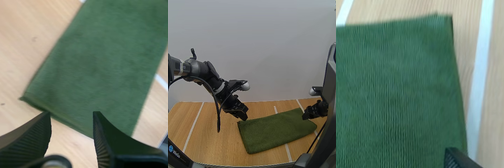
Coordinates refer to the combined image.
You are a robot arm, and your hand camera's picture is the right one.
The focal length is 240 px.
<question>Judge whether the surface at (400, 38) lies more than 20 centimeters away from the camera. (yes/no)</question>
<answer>yes</answer>
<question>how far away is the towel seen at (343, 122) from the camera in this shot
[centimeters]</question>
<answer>approx. 21.4 centimeters</answer>
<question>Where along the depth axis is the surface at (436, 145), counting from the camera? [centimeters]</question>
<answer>approx. 20.0 centimeters</answer>
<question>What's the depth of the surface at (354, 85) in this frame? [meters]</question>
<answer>approx. 0.228 meters</answer>
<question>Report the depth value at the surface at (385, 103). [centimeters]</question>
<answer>approx. 21.6 centimeters</answer>
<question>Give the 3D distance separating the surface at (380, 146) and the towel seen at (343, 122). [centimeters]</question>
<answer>approx. 4.3 centimeters</answer>
